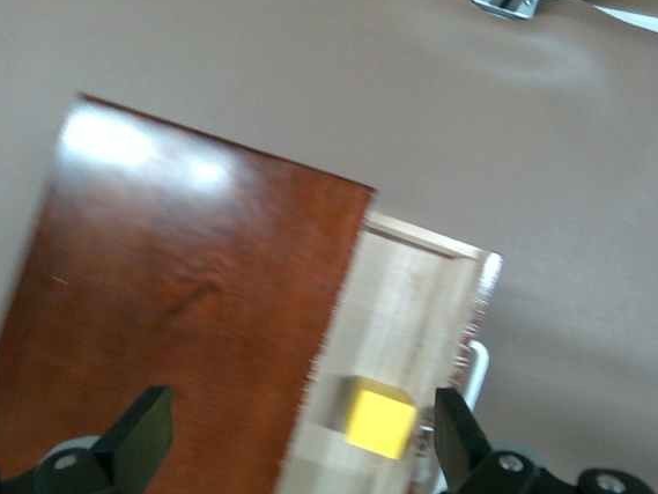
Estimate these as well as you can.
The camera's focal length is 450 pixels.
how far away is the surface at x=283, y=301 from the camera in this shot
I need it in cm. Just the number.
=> 35.5
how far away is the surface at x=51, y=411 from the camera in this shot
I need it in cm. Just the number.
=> 35.7
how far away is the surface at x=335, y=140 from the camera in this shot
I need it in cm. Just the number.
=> 57.0
